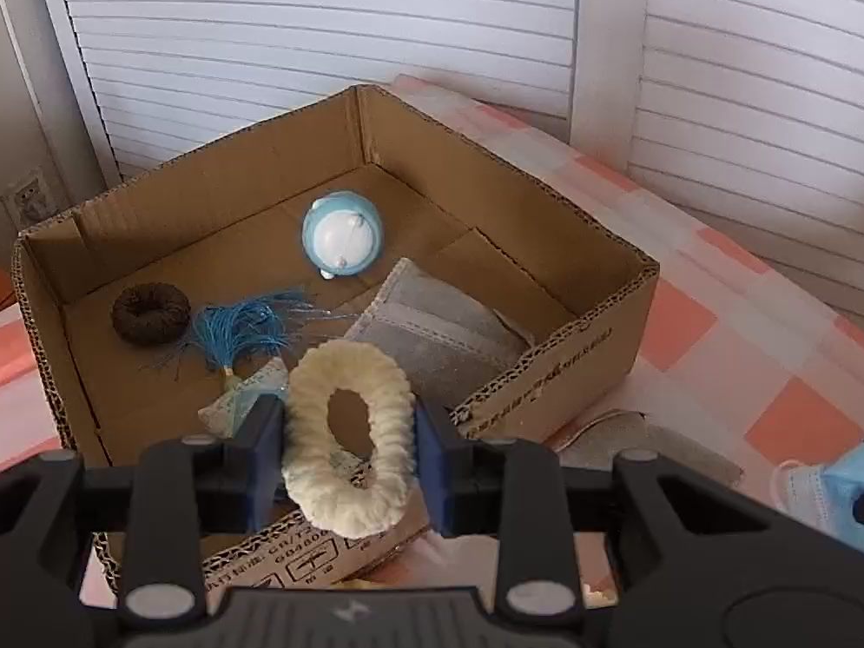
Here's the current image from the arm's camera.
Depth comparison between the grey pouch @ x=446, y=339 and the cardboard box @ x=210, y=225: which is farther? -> cardboard box
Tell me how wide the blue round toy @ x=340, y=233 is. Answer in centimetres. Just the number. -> 4.4
